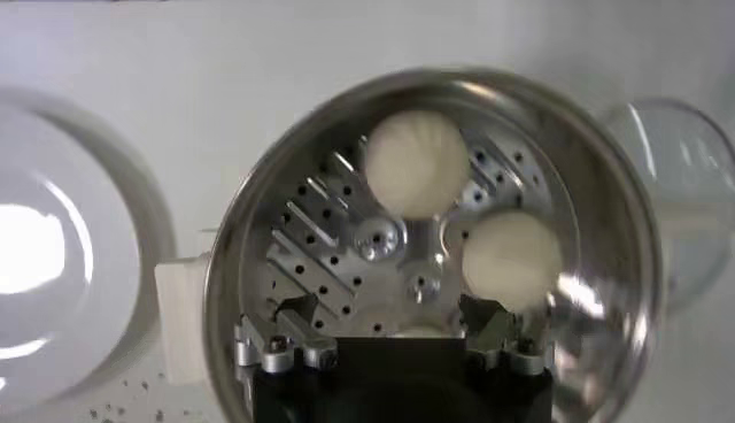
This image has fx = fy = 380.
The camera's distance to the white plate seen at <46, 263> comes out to 15.5 inches.
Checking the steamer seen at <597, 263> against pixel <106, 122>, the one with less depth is the steamer seen at <597, 263>.
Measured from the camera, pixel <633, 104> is 18.6 inches away.
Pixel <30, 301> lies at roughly 15.6 inches from the camera.
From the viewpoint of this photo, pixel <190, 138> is 15.7 inches away.
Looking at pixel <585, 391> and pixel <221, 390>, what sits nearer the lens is pixel <221, 390>.
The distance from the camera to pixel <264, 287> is 11.3 inches.
